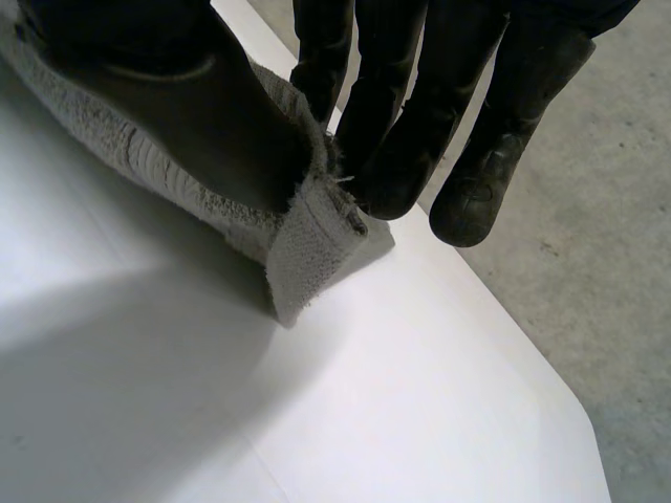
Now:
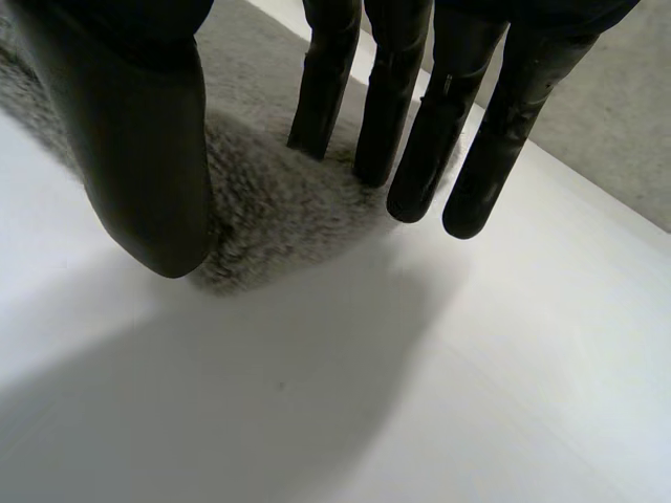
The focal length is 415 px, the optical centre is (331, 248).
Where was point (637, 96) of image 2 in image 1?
[532, 178]
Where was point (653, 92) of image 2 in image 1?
[544, 178]
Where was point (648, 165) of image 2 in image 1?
[532, 238]
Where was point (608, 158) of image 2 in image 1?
[502, 226]
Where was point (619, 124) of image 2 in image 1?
[514, 198]
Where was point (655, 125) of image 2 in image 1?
[542, 205]
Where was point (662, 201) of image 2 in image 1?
[537, 272]
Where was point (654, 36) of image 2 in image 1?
[550, 131]
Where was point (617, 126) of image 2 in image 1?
[513, 199]
